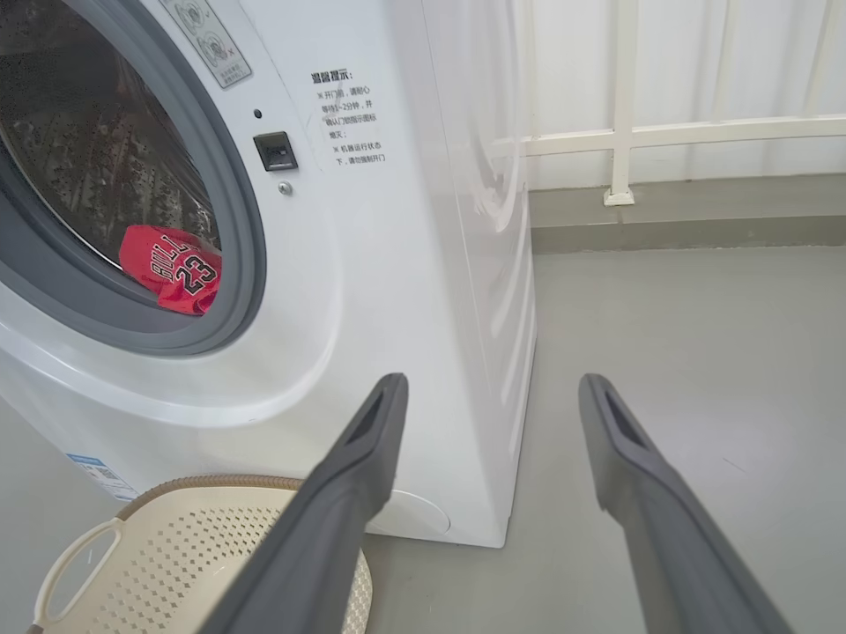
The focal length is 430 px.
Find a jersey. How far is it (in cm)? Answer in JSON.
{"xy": [168, 262], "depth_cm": 42.2}
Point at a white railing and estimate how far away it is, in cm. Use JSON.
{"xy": [822, 126], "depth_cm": 92.0}
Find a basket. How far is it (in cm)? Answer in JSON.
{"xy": [188, 529], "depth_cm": 50.6}
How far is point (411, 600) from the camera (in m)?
0.482
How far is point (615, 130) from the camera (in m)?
0.991
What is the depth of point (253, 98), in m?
0.237
